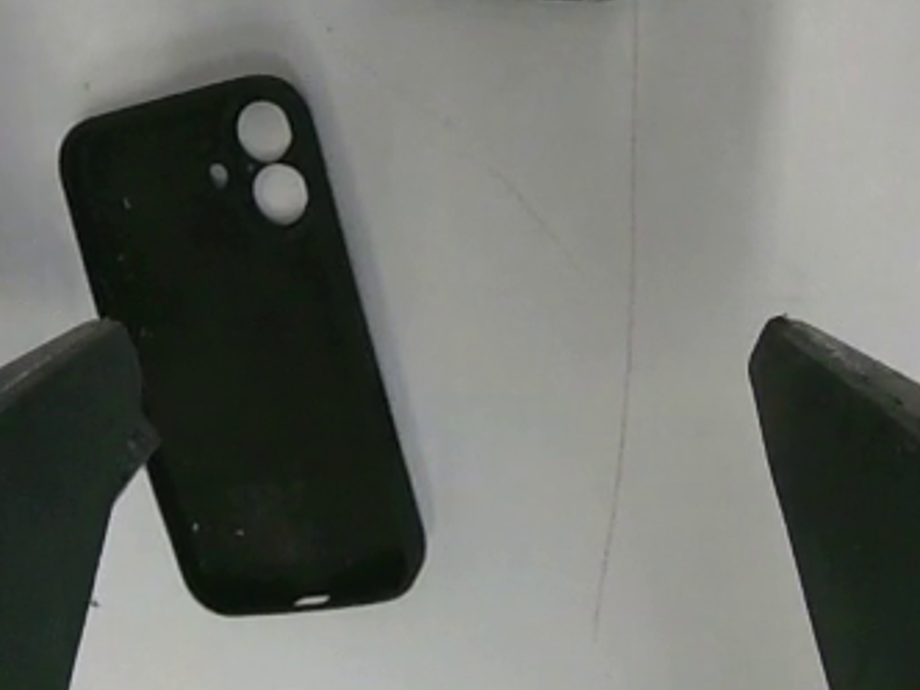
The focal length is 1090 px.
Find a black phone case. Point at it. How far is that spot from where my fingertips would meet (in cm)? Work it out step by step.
Where the fingertips would meet: at (441, 346), depth ≈ 14.9 cm
Black phone case: at (281, 472), depth ≈ 31.2 cm
Forward = object depth − fingertip depth = 31.2 − 14.9 = 16.3 cm
Right of the fingertips ≈ -4.8 cm
Down from the fingertips ≈ 5.5 cm
Distance = √(forward² + right² + down²) = √(16.3² + (-4.8)² + 5.5²) = 17.9 cm
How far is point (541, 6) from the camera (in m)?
0.269
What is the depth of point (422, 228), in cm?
28.9
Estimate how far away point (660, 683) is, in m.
0.295
